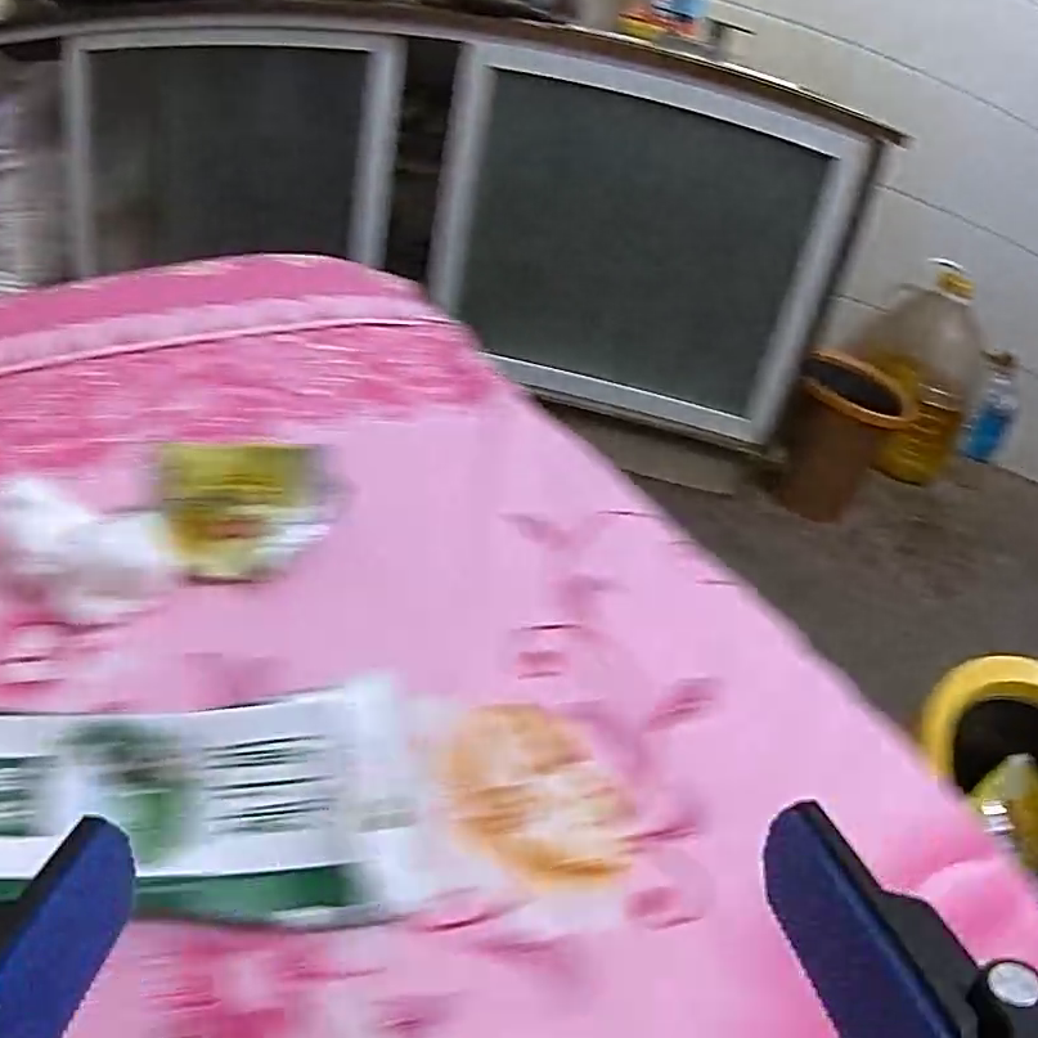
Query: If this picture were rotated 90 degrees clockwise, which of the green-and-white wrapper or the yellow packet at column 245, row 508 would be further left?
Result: The green-and-white wrapper
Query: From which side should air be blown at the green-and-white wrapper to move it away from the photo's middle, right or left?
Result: Right
